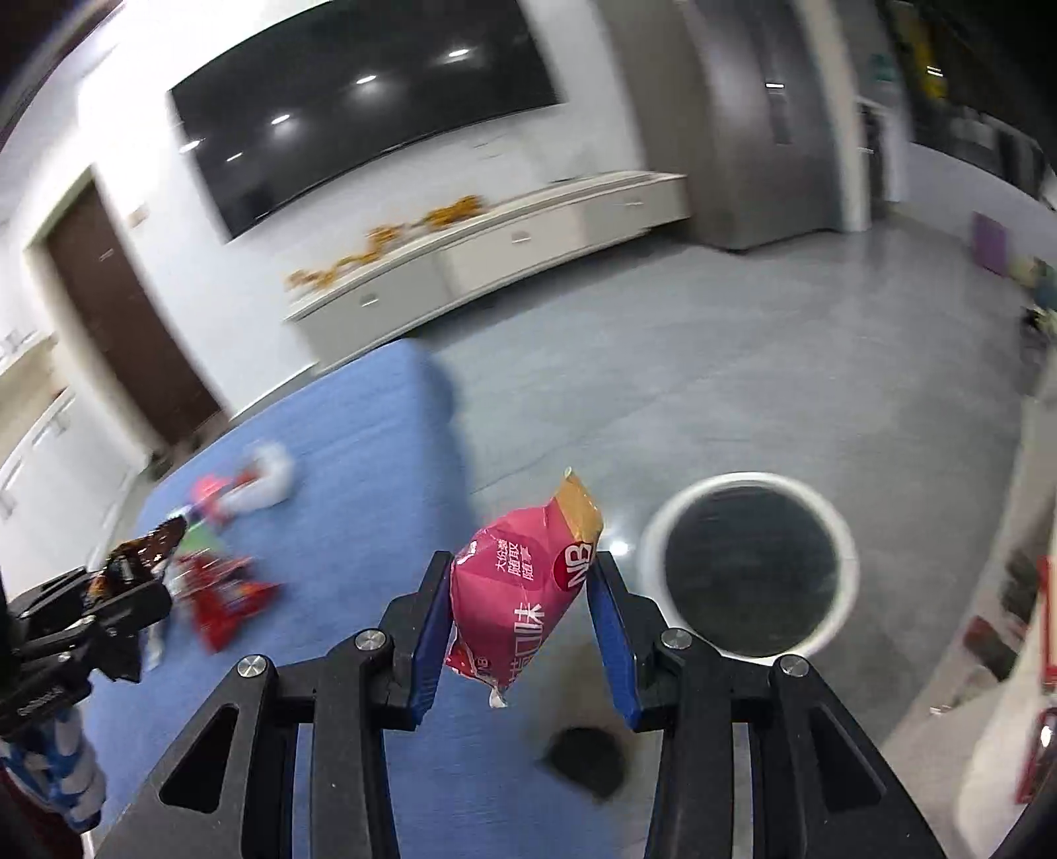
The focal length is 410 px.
Does the red wrapper @ 519,573 have a width larger than 4 cm? True or false?
Answer:
False.
